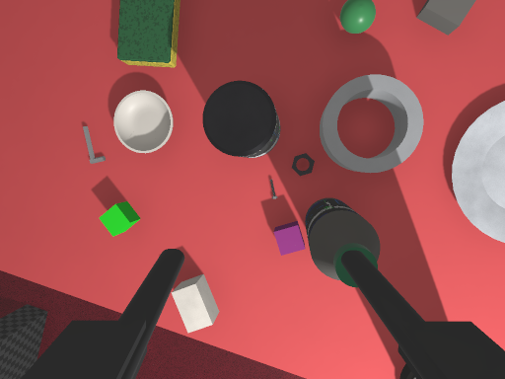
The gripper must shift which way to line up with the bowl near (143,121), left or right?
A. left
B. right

A. left

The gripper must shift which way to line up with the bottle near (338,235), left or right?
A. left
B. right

B. right

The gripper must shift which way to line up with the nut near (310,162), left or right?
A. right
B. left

A. right

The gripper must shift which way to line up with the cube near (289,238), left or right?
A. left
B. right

B. right

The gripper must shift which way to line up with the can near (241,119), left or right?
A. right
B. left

B. left

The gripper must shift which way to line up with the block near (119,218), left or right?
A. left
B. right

A. left

